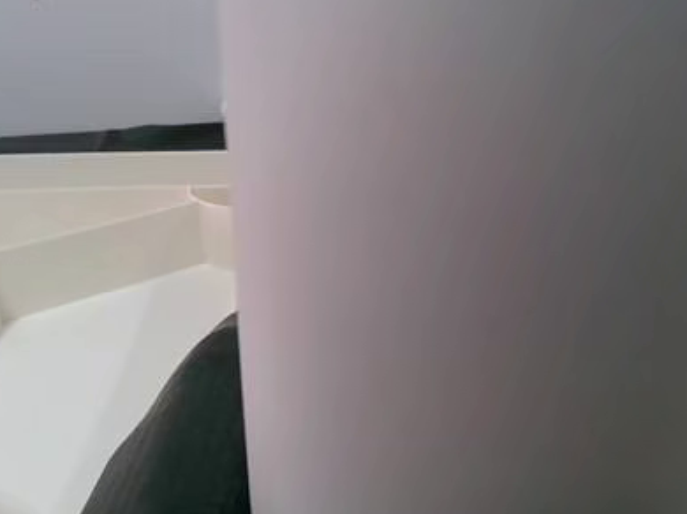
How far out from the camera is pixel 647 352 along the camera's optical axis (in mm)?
50

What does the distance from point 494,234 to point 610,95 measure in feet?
0.036

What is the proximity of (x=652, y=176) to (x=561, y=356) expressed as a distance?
0.045ft

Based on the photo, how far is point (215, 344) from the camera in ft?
0.247

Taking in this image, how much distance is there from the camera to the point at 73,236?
0.784 feet

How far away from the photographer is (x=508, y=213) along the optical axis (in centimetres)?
4.5

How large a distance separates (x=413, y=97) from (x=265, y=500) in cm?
3.4

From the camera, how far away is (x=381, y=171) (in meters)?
0.046

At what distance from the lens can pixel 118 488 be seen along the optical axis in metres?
0.061

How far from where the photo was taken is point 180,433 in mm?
64

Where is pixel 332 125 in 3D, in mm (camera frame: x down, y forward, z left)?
(-9, 47, 1)

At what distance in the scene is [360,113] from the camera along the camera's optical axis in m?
0.045

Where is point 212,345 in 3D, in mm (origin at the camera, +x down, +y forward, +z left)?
(9, 75, 14)

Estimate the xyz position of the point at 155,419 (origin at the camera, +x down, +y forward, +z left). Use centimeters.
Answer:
(1.5, 6.7, 1.8)

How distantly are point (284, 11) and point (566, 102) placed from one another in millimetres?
19

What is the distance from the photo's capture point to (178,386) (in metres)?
0.070
